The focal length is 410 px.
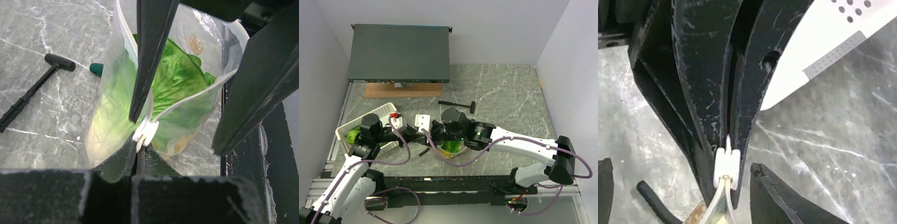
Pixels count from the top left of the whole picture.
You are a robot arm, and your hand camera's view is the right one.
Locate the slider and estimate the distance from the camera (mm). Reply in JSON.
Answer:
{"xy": [726, 164], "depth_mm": 170}

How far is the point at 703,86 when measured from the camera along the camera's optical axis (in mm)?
148

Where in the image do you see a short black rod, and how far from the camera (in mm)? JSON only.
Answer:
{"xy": [655, 202], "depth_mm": 364}

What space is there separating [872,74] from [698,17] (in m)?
0.406

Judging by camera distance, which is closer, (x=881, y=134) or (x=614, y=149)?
(x=614, y=149)

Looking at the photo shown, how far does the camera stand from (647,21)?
14.6cm

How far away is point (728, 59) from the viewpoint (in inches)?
5.82

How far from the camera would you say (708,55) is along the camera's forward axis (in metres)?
0.139

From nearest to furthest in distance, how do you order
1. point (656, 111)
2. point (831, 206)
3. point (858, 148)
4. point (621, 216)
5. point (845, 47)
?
point (656, 111) < point (621, 216) < point (845, 47) < point (831, 206) < point (858, 148)

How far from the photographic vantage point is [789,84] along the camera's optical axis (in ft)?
1.171

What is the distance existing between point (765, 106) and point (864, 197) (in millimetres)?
175

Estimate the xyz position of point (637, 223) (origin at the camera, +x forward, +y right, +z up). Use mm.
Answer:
(360, -101, -102)

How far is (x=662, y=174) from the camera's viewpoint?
1.250ft

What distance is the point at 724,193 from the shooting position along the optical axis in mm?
173

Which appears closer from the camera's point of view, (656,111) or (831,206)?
(656,111)

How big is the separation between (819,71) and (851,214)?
160 millimetres

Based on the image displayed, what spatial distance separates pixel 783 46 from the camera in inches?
5.99

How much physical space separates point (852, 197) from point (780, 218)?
364 millimetres

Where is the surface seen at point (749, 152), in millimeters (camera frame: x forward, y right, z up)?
(417, 0, -41)
